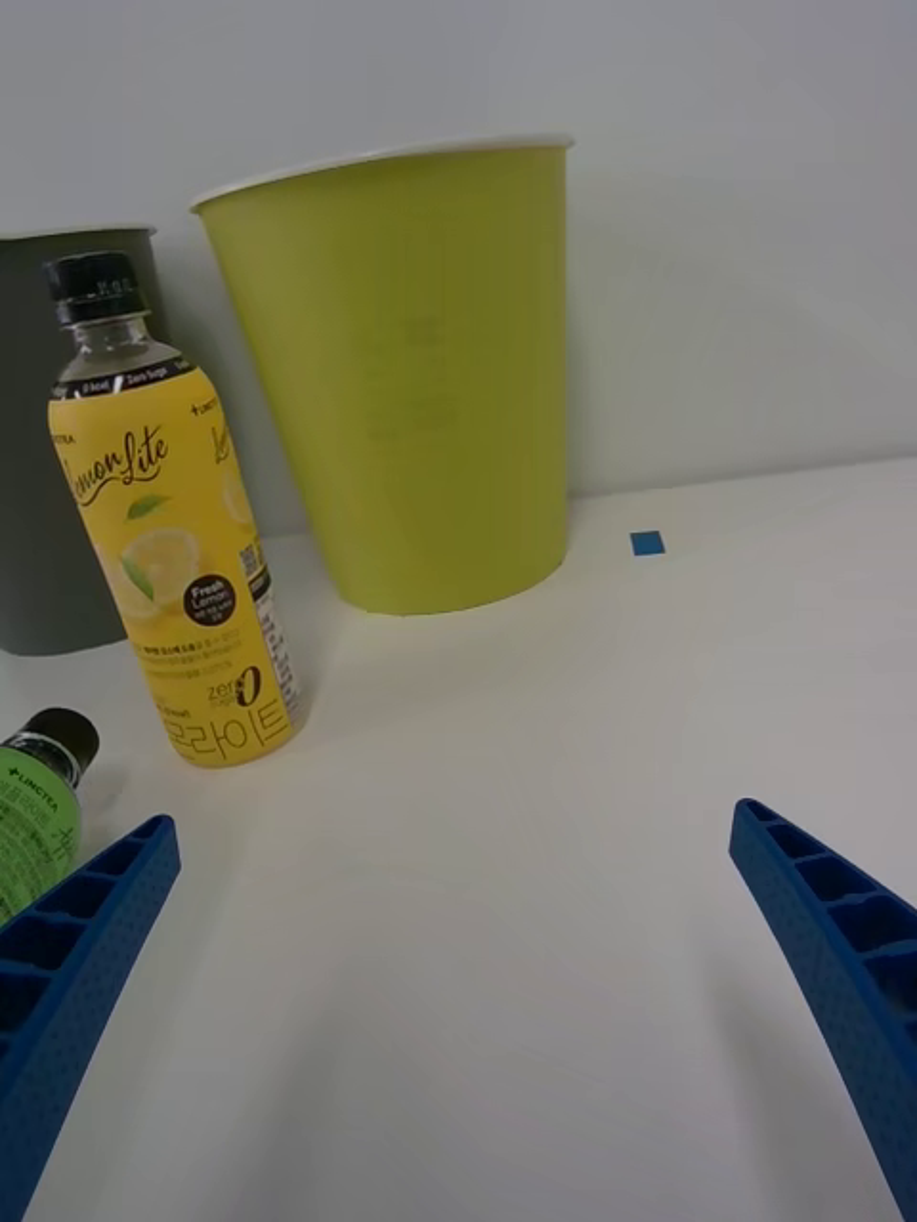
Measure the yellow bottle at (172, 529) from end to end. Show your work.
Actual size ≈ 20.4 cm
Endpoints: (81, 257), (249, 759)
Apparent size = √((249 - 81)² + (759 - 257)²) = 529 px
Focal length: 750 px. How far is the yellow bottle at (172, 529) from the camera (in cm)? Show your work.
Distance from the camera = focal length · actual size / apparent size = 750 · 20.4 / 529 = 28.9 cm
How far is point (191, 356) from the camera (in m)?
0.546
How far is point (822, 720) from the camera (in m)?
0.298
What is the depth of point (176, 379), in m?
0.271
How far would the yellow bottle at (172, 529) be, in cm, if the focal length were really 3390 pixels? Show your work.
Distance from the camera = focal length · actual size / apparent size = 3390 · 20.4 / 529 = 130.7 cm
